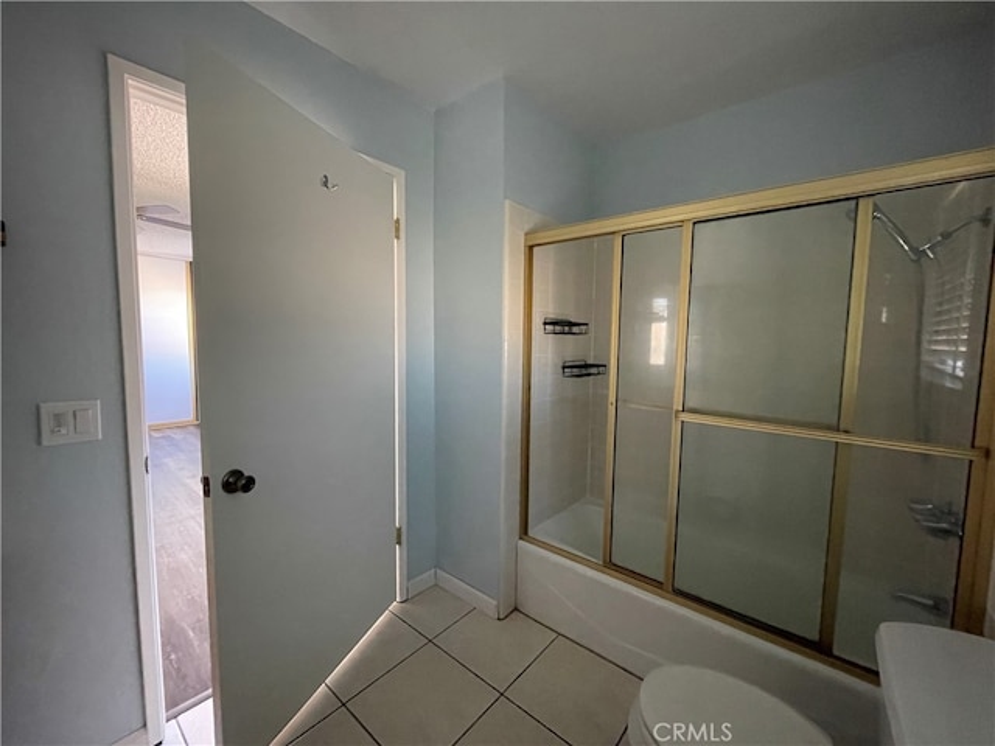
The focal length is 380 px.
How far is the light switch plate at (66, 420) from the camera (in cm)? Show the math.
Edges: (39, 423), (101, 423)
Actual span ≈ 17.2 cm
Apparent span = 101 - 39 = 62 px
Distance = focal length · actual span / apparent span = 380 · 17.2 / 62 = 105.4 cm
